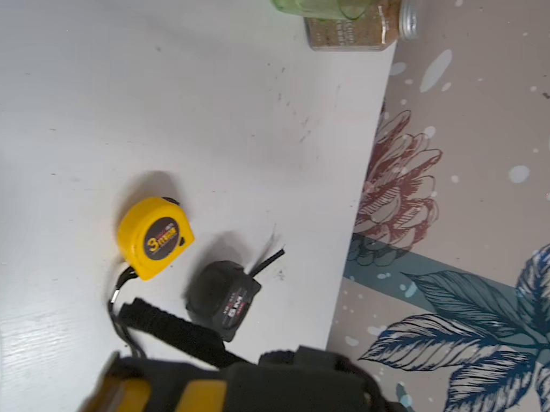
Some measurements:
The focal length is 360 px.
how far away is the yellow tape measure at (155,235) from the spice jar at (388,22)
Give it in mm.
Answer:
279 millimetres
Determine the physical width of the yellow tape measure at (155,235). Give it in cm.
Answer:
5.6 centimetres
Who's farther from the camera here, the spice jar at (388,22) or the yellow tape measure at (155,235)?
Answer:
the spice jar
